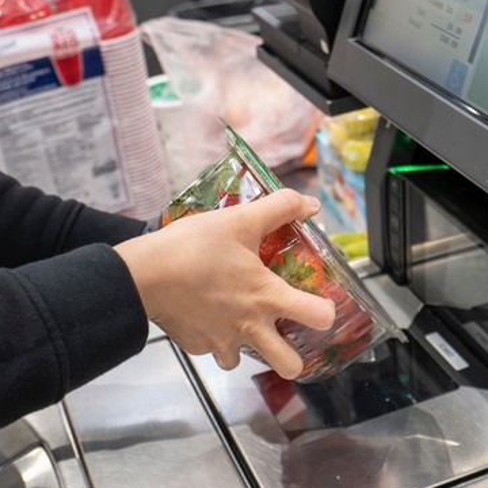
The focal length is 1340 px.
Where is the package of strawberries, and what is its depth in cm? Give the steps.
Position in the image: (292, 265)
Opposite edges: (213, 164), (362, 354)
Size in pixels = sqrt((362 - 213)**2 + (354 - 164)**2) = 241 px
True size ~ 16.5 cm
Distance from the camera = focal length * true size / size in pixels = 1340 * 16.5 / 241 = 91.7 cm
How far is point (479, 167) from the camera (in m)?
0.922
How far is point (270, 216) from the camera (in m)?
0.871
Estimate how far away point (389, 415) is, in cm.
100.0
